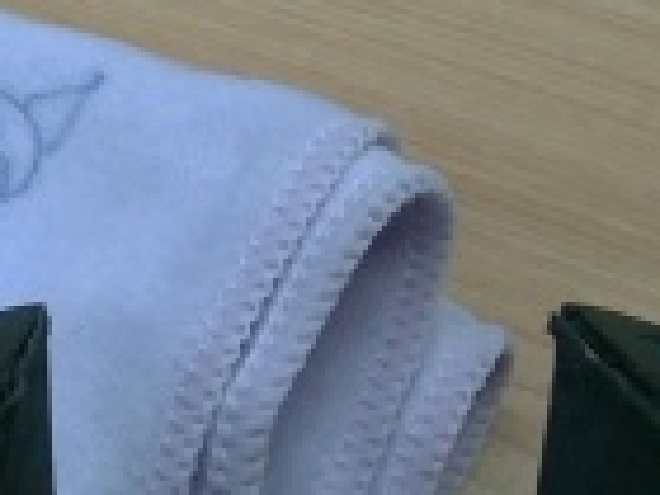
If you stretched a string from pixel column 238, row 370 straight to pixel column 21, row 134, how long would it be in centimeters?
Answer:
5.1 centimetres
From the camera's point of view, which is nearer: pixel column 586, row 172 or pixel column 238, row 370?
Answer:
Pixel column 238, row 370
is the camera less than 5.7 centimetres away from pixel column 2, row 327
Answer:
No
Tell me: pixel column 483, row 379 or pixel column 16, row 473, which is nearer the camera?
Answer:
Pixel column 16, row 473
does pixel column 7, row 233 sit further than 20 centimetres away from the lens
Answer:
No
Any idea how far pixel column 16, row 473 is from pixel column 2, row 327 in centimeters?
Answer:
1.5 centimetres
